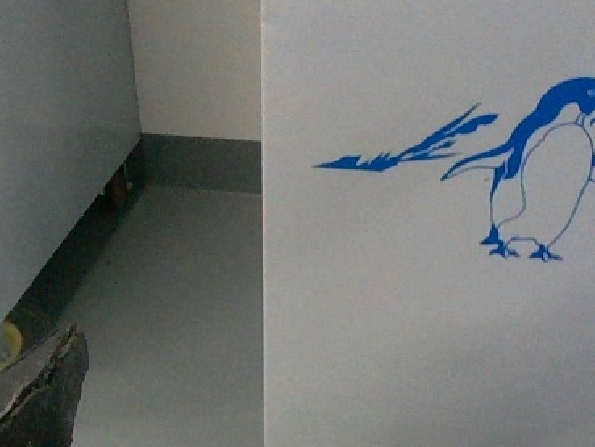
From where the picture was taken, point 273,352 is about 50 centimeters away.
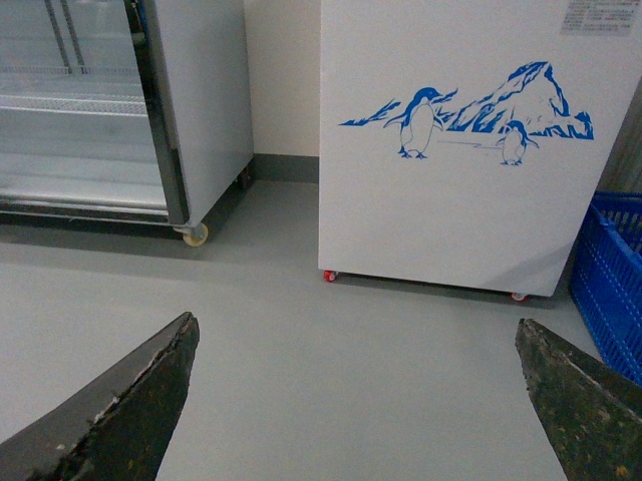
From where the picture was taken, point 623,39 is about 58 centimeters away.
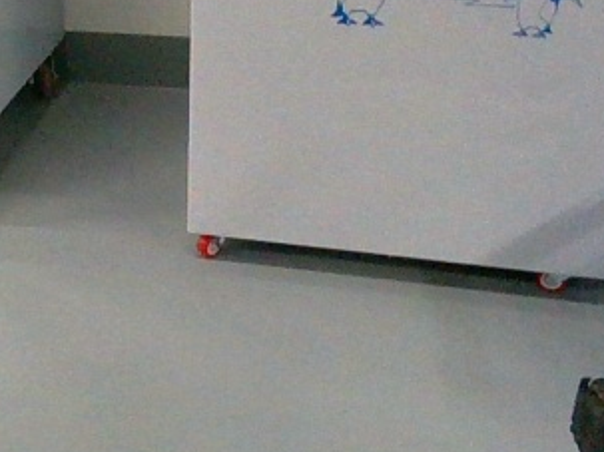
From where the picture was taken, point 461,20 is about 80 centimeters away.
